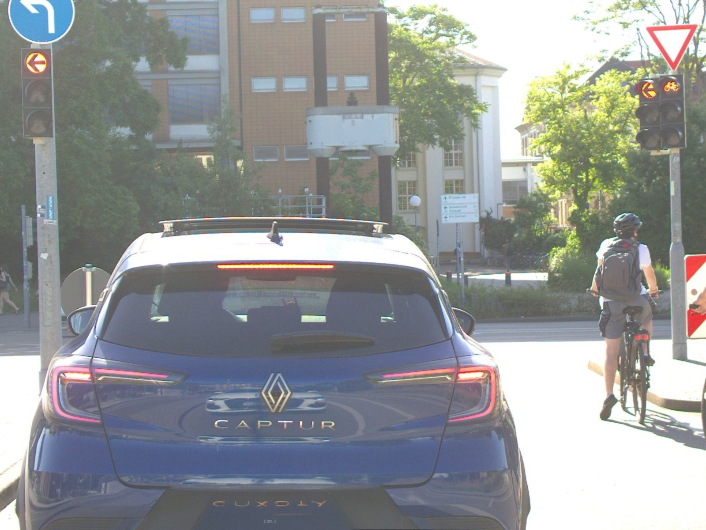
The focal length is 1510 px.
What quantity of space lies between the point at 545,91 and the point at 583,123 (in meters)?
4.34

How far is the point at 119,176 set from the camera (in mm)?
63387

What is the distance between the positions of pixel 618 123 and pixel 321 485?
72698mm

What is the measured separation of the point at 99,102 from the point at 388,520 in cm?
4975

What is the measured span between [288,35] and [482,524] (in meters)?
75.7

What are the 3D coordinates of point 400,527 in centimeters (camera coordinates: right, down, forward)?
(15, 84, 486)

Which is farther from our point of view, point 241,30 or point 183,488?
point 241,30

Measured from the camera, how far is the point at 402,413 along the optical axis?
4.91m

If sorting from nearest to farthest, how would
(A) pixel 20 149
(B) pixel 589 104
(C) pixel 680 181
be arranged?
(C) pixel 680 181 < (A) pixel 20 149 < (B) pixel 589 104

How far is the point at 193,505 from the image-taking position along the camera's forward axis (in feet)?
15.9

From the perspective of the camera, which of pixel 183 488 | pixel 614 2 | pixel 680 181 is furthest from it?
pixel 614 2

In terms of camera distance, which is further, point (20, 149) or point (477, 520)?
point (20, 149)

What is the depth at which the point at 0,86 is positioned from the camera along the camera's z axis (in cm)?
5104

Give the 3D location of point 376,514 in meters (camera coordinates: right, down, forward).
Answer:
(0.08, 0.80, 4.90)

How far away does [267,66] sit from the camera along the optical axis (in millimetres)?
79345

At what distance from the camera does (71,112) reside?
5309 cm

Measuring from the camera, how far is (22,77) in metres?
51.4

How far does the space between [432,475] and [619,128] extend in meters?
72.6

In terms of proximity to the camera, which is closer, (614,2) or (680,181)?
(680,181)

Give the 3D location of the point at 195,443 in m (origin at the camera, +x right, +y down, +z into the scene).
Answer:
(-0.51, 0.57, 4.88)

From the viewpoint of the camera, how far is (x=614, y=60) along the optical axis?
70.1 metres

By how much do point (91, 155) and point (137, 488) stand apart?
159ft

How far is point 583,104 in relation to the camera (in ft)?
259
